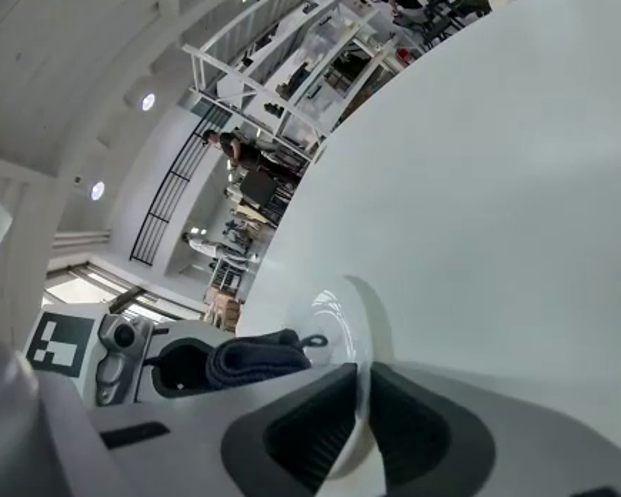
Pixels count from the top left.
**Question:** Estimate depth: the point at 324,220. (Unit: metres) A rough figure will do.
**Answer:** approx. 0.33 metres

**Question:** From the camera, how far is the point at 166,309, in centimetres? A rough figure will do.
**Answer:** approx. 526 centimetres

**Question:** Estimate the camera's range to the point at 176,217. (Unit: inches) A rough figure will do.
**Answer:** approx. 258 inches

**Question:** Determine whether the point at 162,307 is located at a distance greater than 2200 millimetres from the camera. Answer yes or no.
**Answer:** yes

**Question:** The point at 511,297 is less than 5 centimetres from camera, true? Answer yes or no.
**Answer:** no

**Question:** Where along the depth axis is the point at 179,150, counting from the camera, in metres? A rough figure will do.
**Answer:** approx. 6.61 metres

